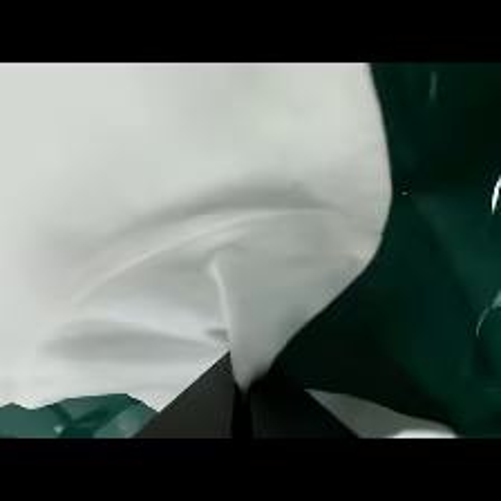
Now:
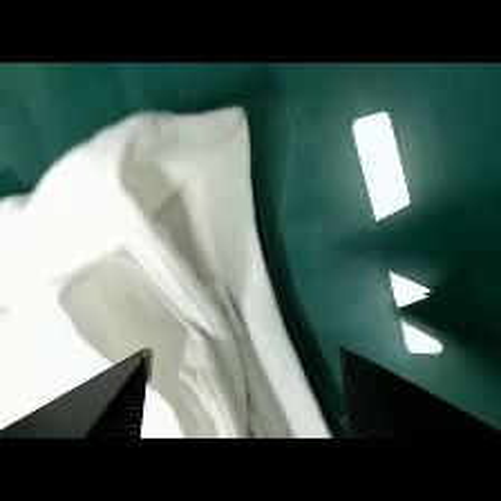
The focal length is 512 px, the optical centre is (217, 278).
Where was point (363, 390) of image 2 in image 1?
on the gripper
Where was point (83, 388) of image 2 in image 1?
on the gripper
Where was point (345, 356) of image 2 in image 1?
on the gripper
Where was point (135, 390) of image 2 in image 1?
on the gripper
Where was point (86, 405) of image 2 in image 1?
on the gripper
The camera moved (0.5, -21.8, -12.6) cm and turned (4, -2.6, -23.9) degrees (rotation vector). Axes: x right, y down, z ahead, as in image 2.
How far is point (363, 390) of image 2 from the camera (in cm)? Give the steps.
Match in image 1: it moves with the camera, so can't triangulate
Estimated depth ≈ 16.4 cm
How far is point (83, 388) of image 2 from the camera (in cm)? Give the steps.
Match in image 1: it moves with the camera, so can't triangulate
Estimated depth ≈ 15.8 cm
